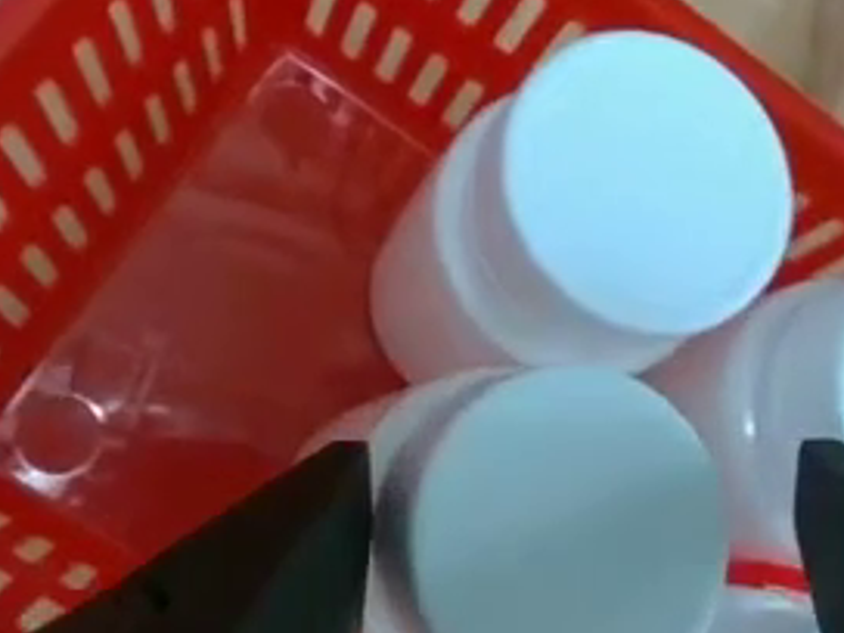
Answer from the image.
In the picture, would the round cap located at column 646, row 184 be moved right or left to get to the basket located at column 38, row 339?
Left.
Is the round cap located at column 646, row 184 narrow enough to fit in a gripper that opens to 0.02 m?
No.
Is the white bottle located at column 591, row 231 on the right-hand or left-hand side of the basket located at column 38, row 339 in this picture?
Right.
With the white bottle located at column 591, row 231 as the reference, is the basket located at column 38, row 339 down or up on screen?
Down.
